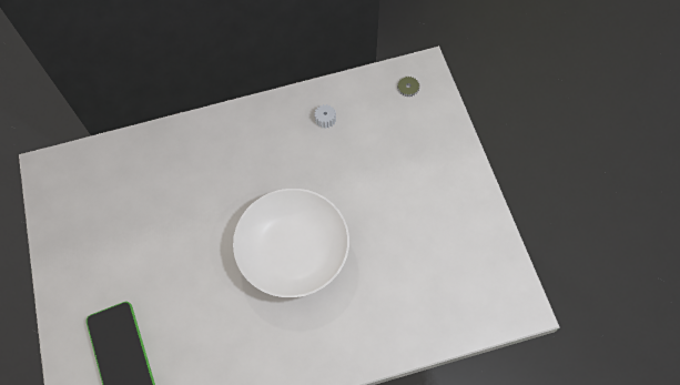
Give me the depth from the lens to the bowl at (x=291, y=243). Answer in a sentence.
The z-distance from the camera to the bowl at (x=291, y=243) is 39.6 in.

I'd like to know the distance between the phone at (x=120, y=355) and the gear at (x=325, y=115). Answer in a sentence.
The gear at (x=325, y=115) lies at a distance from the phone at (x=120, y=355) of about 18.7 in.

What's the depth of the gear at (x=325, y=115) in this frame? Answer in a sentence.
The z-distance from the camera to the gear at (x=325, y=115) is 42.5 in.

